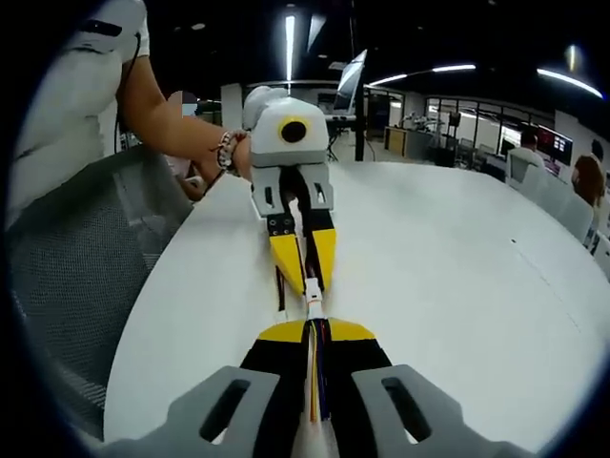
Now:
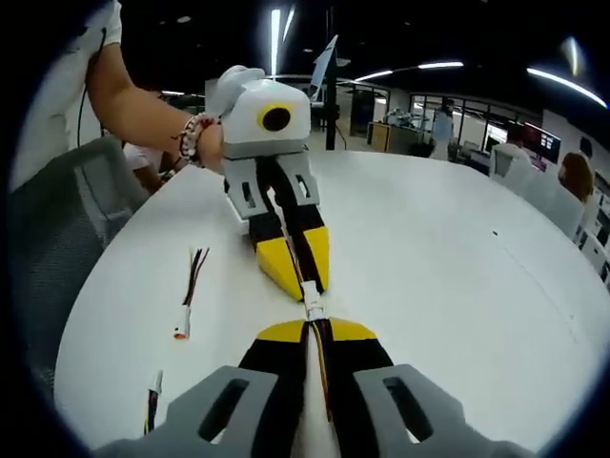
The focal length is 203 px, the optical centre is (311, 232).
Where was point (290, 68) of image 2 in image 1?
[305, 73]
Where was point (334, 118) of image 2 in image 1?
[362, 129]
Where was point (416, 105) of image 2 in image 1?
[430, 109]
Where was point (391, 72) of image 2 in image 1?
[405, 75]
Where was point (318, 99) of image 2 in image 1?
[348, 112]
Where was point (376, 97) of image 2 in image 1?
[391, 101]
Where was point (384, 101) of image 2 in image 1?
[399, 105]
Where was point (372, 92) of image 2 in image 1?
[387, 96]
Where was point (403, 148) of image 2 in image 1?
[420, 152]
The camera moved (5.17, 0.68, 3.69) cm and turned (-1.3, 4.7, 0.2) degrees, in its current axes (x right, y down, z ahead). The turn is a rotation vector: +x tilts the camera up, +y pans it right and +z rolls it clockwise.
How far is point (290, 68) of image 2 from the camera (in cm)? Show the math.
In image 1: (305, 73)
Lens distortion: too large to triangulate
Depth ≈ 458.7 cm
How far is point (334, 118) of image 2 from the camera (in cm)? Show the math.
In image 1: (362, 129)
Lens distortion: too large to triangulate
Depth ≈ 66.5 cm
